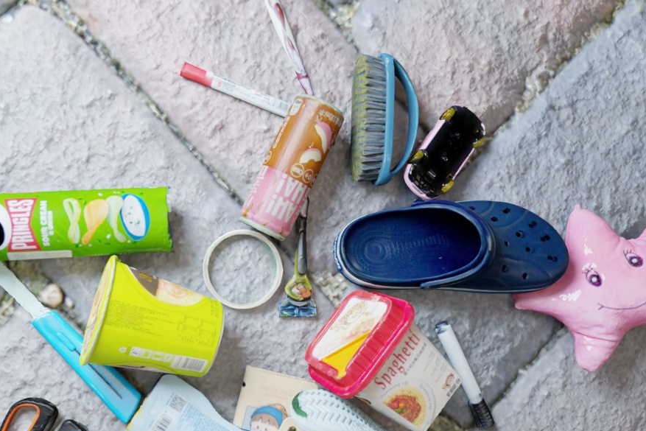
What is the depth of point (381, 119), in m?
0.706
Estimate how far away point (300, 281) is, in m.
0.725
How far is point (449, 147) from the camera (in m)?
0.736
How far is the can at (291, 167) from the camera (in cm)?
70.9
